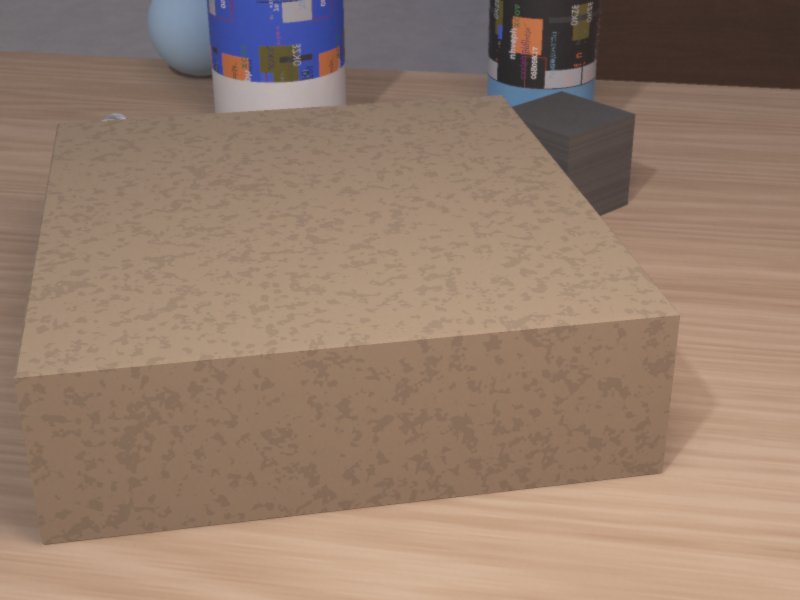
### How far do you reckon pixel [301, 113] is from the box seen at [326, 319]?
198 mm

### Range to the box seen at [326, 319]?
394 mm

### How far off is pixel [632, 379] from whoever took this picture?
405 mm

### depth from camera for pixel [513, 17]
658 mm

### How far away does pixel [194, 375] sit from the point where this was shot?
375 mm

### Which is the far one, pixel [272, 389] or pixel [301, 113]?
pixel [301, 113]

